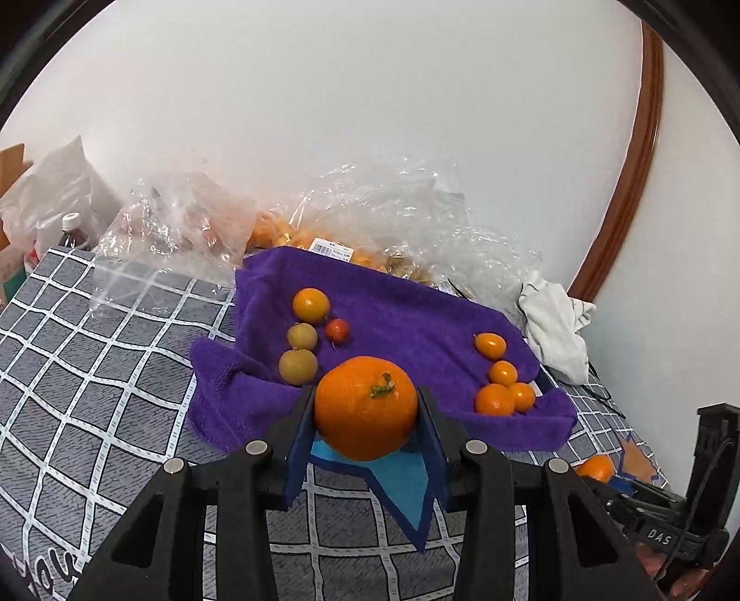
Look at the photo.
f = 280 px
In image terms, the vertical direction the stemmed mandarin must move to reach the purple towel at 407,313 is up.
the purple towel at 407,313 is the destination; in depth from the camera, the stemmed mandarin goes farther
